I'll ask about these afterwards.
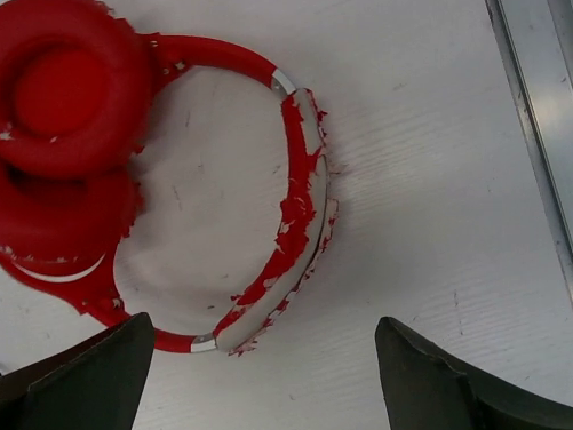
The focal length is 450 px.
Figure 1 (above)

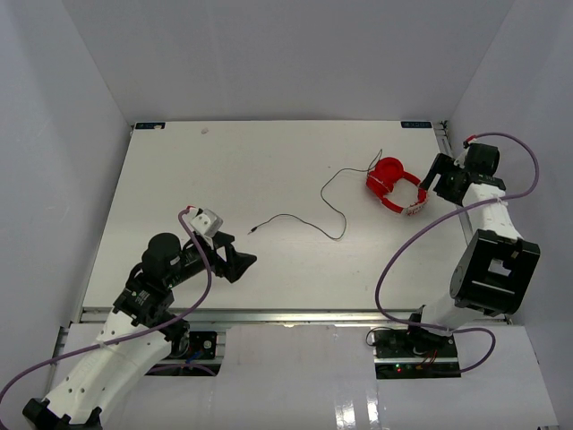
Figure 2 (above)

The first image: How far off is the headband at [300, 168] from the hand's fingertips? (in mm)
95

